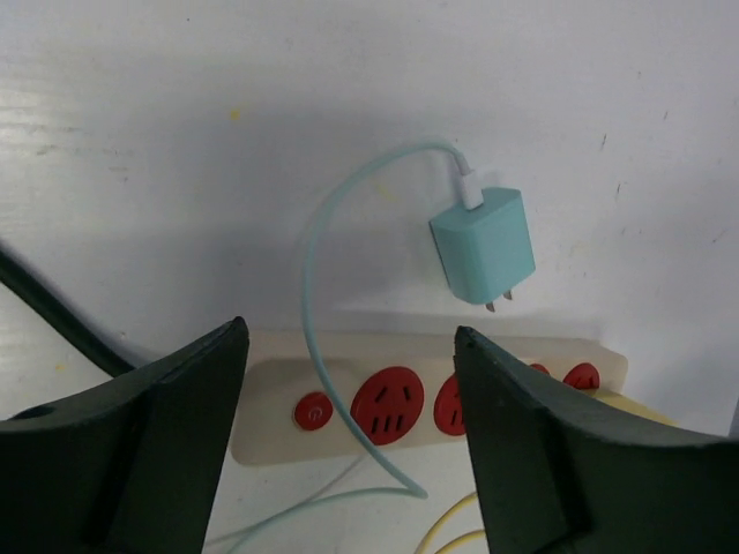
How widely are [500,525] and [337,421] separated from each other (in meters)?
0.097

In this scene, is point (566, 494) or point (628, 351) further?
point (628, 351)

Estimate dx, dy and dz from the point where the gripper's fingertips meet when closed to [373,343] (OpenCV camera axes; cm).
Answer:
(0.8, 1.1, 5.4)

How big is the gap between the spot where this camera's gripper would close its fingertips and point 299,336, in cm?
4.9

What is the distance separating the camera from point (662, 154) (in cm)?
29.8

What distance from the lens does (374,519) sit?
25.1 cm

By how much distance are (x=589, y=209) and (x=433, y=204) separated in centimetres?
12.0

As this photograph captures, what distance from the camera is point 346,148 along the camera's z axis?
18.9cm

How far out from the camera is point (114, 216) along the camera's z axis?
154 mm

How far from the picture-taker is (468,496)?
0.939 ft

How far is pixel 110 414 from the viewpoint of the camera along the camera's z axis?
74mm

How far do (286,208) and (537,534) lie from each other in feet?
0.466

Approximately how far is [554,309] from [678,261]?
138mm

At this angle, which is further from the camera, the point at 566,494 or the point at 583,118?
the point at 583,118

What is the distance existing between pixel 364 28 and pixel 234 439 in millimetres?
167

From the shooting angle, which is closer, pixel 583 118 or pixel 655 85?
pixel 583 118

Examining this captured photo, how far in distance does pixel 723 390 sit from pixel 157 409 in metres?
0.540

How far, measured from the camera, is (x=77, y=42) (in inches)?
5.41

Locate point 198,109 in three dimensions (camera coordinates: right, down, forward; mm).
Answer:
(-60, -60, 158)

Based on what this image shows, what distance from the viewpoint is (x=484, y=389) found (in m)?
0.110

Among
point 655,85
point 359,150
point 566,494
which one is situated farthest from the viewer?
point 655,85

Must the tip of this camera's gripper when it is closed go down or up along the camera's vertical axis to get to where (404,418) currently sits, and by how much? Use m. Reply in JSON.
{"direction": "down", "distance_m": 0.044}

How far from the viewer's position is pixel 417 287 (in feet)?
0.738

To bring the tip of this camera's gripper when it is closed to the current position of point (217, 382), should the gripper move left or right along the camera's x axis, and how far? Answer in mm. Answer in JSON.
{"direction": "left", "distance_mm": 35}

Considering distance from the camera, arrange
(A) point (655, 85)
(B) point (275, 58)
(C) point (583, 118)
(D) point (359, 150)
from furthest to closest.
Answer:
1. (A) point (655, 85)
2. (C) point (583, 118)
3. (D) point (359, 150)
4. (B) point (275, 58)

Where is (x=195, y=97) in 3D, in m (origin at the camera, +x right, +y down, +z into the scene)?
(-0.060, -0.064, 0.157)

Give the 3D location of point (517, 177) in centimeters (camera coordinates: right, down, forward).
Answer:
(8.0, -5.5, 24.0)
